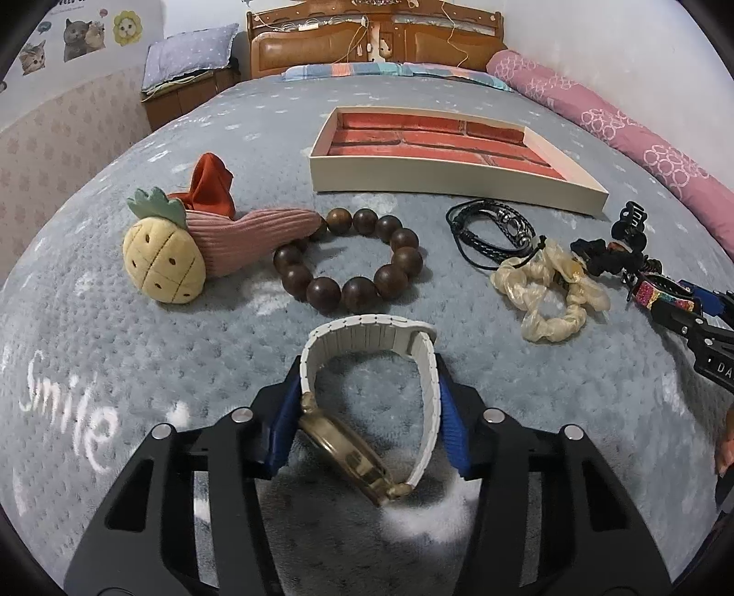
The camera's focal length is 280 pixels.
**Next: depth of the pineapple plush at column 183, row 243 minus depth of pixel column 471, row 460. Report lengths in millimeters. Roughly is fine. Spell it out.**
sixty-eight millimetres

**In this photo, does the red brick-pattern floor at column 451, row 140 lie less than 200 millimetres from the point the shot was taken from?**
no

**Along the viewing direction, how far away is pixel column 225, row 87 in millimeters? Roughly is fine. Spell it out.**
one thousand two hundred eighty-nine millimetres

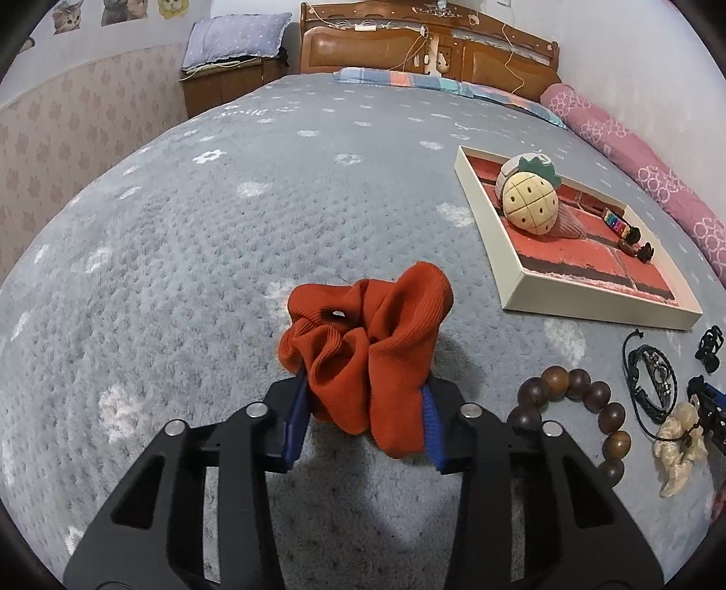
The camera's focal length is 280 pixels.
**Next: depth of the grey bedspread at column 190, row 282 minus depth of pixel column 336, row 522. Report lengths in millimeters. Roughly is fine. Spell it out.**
seventy-eight millimetres

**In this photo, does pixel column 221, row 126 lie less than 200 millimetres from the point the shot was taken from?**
no

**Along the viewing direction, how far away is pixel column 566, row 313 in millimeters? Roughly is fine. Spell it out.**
one hundred sixty-six millimetres

